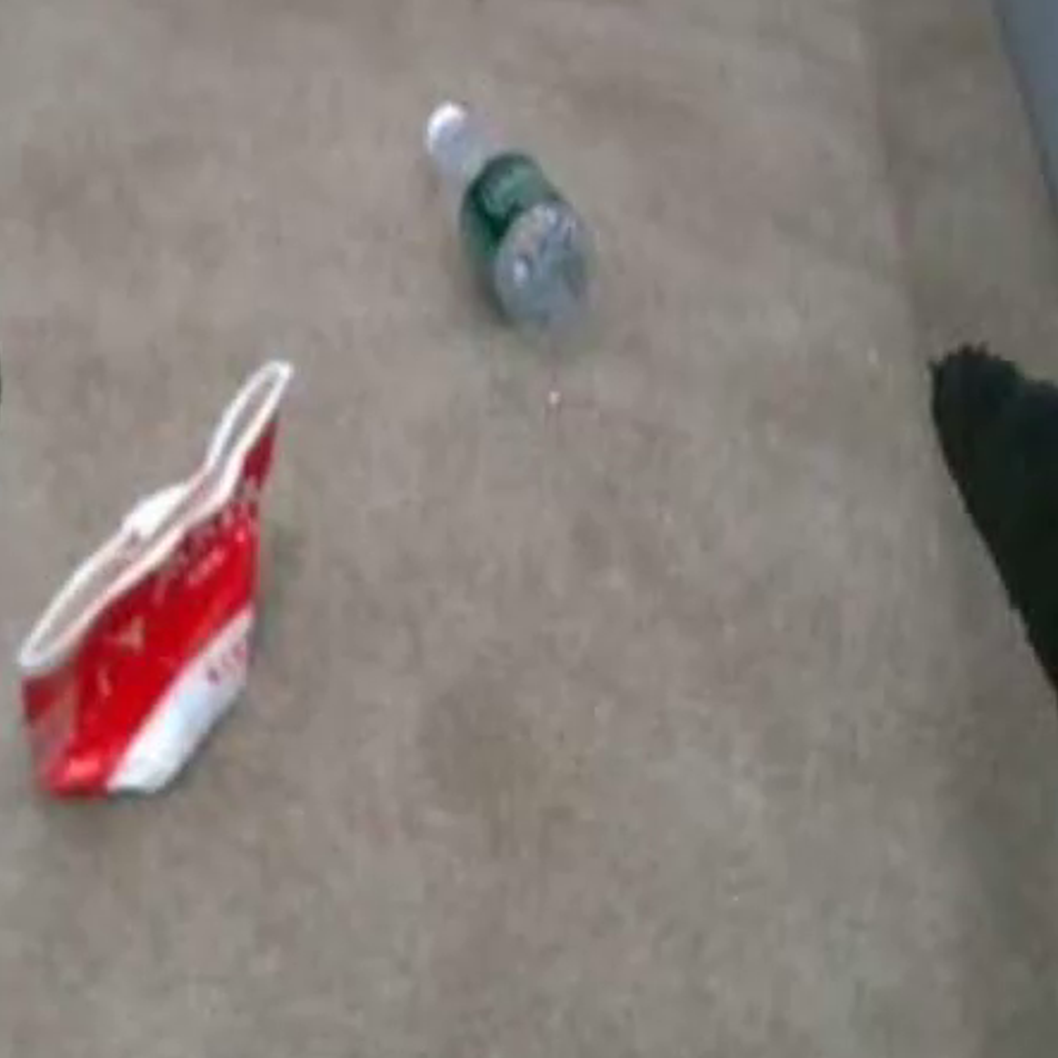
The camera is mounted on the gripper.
Confirm or deny: the small bottle is wider than 4 centimeters. Return a boolean.
=> true
Is the red-and-white packet or is the small bottle the farther one from the camera?
=> the small bottle
how long is the small bottle actually, not in the image
Give it in centimetres.
=> 16.3 centimeters
